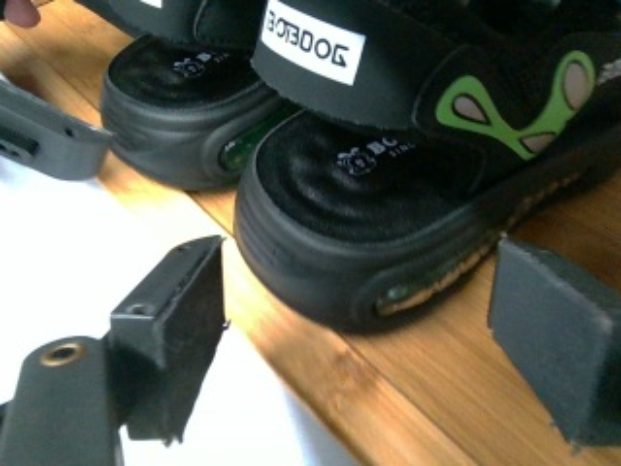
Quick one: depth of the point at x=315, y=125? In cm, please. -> about 13.0cm
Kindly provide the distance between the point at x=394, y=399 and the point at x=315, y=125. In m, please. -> about 0.082m
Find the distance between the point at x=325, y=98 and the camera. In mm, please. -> about 91mm
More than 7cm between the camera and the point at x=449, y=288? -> yes
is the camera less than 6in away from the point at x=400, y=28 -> yes
